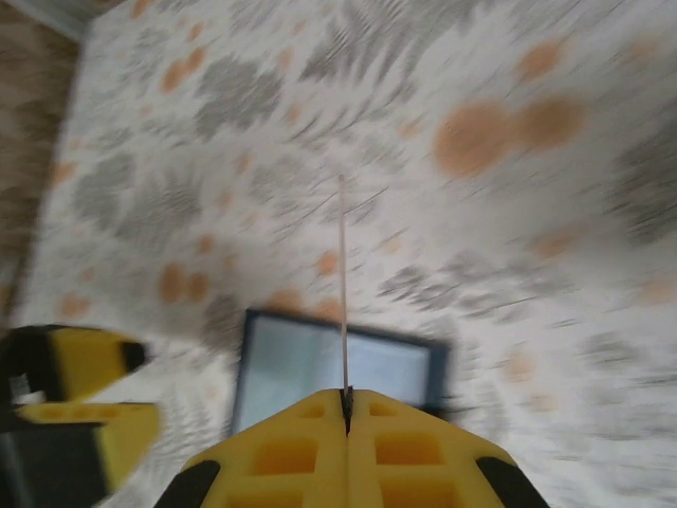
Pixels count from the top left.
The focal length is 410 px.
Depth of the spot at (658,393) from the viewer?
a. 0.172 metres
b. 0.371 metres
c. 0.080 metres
a. 0.172 metres

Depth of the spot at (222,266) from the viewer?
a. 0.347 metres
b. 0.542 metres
a. 0.347 metres

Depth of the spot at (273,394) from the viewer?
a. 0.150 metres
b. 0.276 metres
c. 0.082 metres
b. 0.276 metres

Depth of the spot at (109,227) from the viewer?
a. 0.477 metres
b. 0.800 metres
a. 0.477 metres

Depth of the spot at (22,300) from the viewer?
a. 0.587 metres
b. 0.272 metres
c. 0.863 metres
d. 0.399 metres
a. 0.587 metres

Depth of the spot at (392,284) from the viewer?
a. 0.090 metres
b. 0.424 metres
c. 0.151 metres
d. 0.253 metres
d. 0.253 metres

